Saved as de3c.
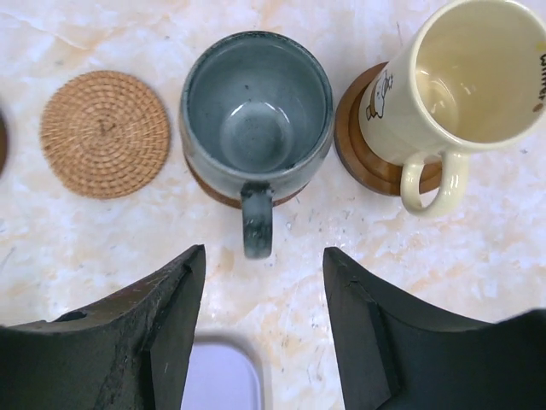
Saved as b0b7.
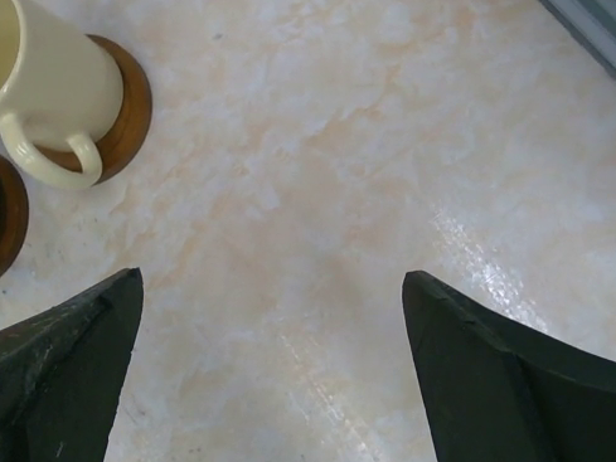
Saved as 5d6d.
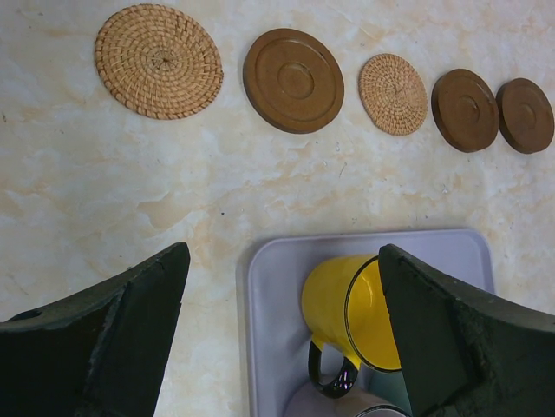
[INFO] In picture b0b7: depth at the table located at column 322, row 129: 316 millimetres
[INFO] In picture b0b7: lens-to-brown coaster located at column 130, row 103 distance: 327 millimetres
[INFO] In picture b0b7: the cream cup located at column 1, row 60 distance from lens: 281 millimetres
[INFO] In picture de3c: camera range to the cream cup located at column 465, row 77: 215 millimetres
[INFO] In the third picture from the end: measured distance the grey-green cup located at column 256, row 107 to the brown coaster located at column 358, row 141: 84 millimetres
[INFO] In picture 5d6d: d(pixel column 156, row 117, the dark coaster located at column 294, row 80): 143 millimetres
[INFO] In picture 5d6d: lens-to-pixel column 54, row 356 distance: 64 millimetres
